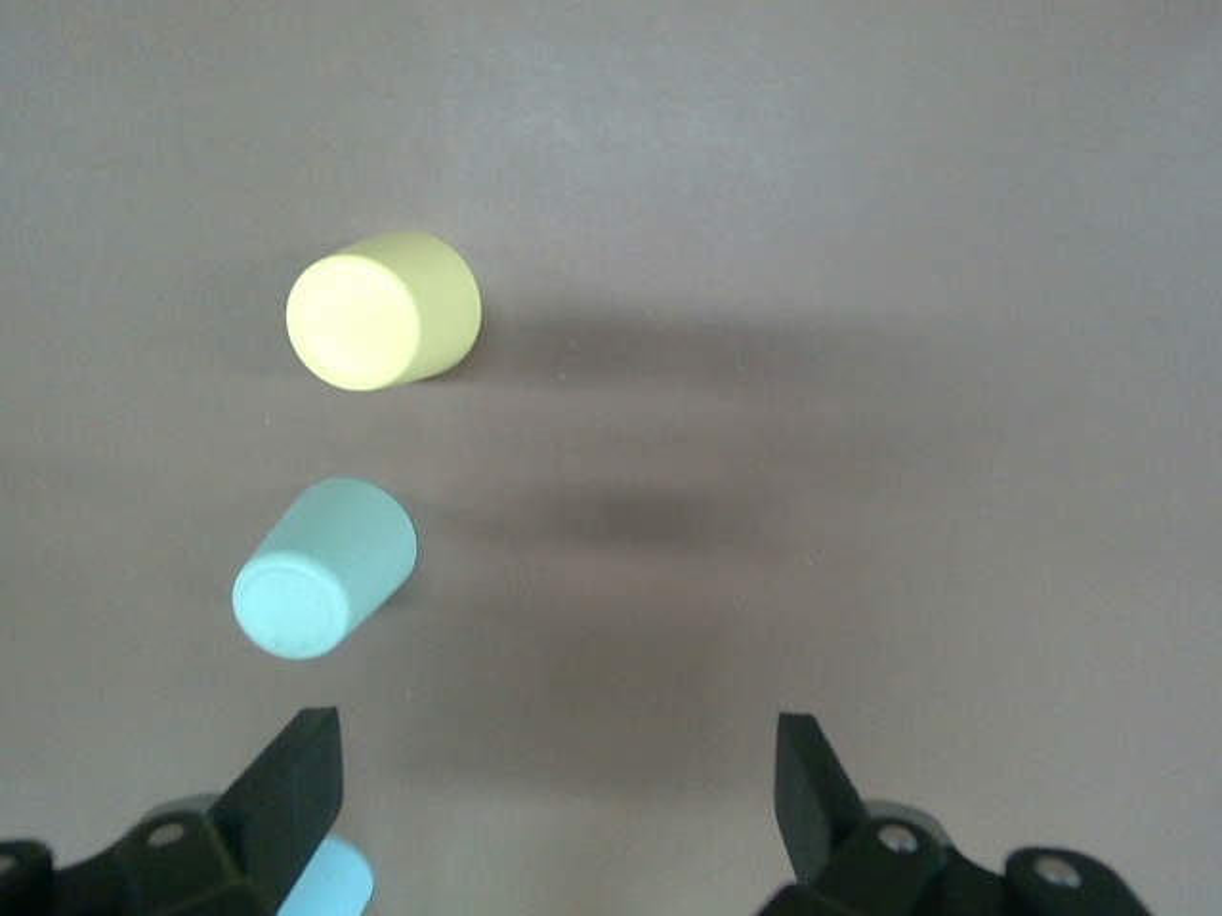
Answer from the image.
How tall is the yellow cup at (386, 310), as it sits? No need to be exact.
about 8 cm

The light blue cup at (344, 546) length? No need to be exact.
about 10 cm

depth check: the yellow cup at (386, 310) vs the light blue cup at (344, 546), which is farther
the light blue cup

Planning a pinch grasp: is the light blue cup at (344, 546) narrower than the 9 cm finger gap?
yes

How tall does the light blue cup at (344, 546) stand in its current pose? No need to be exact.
about 9 cm

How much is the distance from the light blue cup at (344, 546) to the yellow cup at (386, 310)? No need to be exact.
about 13 cm

